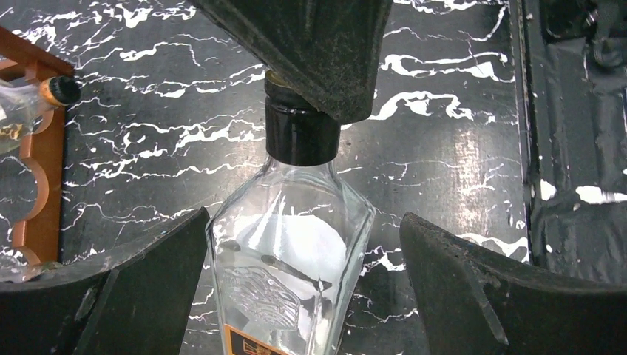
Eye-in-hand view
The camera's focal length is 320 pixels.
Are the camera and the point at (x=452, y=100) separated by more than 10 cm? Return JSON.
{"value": true}

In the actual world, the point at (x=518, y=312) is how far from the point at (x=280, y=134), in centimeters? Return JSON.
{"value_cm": 8.3}

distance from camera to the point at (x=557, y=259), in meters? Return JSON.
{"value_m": 0.242}

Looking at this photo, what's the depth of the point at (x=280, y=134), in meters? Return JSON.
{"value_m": 0.113}

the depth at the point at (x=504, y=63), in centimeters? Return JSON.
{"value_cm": 27.6}

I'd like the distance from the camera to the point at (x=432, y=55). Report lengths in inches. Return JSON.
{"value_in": 11.5}

